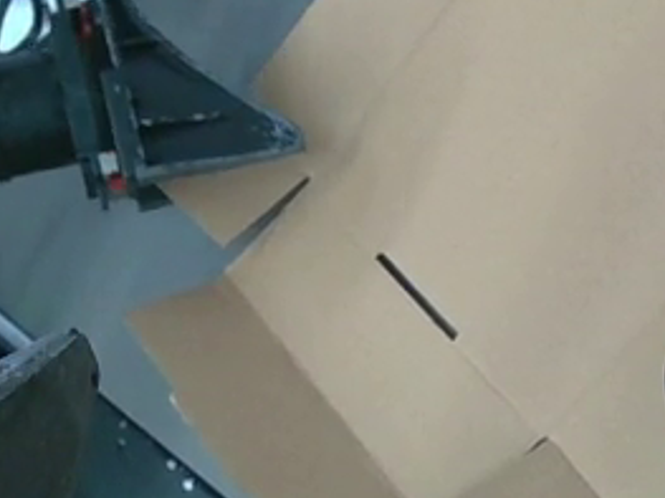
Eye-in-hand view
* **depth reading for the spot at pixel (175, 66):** 45 centimetres.
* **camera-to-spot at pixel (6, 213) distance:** 67 centimetres.
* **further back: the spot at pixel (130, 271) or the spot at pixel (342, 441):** The spot at pixel (130, 271).
